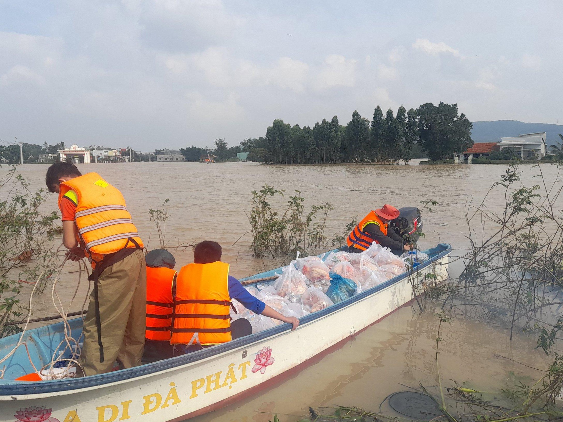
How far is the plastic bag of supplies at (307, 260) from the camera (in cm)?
534.8
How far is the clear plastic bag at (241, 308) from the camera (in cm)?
419.5
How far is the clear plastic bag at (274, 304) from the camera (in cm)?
438.7
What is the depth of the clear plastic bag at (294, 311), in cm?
430.1
